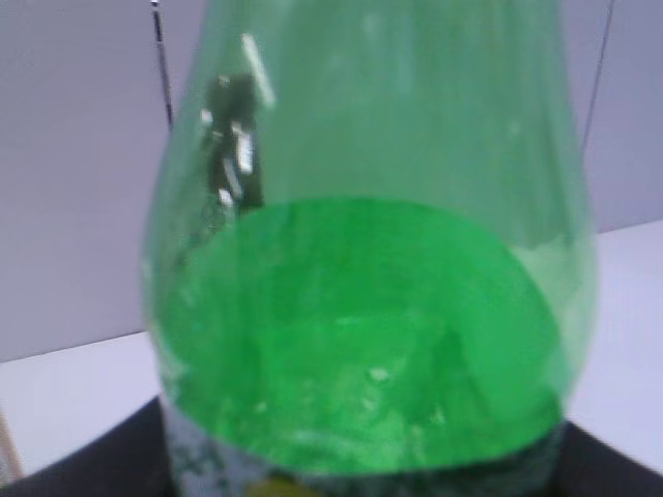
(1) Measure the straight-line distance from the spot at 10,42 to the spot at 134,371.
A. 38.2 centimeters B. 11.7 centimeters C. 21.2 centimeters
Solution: C. 21.2 centimeters
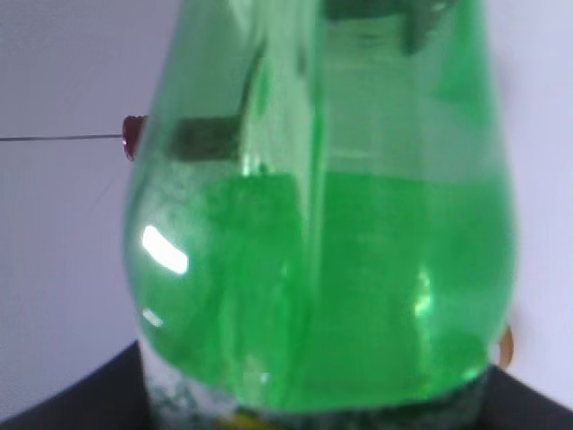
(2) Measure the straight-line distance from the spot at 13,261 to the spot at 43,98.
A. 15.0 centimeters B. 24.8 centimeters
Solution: A. 15.0 centimeters
